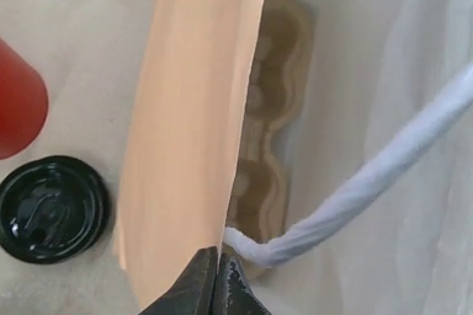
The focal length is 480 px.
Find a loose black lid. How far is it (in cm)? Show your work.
Position in the image: (49, 209)
Edges: (31, 161), (68, 259)
Span in the image = √((68 - 31)² + (259 - 161)²) = 105 px
Actual span ≈ 9.0 cm
Depth = focal length · actual span / span in the image = 480 · 9.0 / 105 = 41.1 cm
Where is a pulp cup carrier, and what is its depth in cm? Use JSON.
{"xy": [267, 118], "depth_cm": 25.6}
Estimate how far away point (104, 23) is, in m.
0.47
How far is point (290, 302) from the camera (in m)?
0.28
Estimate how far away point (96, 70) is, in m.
0.46
